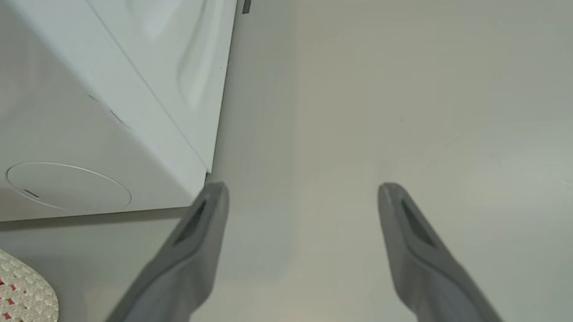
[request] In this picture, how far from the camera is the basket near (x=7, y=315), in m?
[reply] Maybe 0.321 m.
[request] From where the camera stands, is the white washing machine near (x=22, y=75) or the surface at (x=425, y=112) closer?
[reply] I'd say the white washing machine near (x=22, y=75).
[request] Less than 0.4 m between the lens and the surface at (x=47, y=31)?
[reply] Yes.
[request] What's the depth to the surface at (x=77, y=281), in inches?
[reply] Its depth is about 16.8 in.
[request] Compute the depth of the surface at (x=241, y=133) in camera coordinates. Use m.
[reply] The camera is 0.522 m from the surface at (x=241, y=133).
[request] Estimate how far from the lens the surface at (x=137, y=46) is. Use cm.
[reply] The camera is 33.2 cm from the surface at (x=137, y=46).
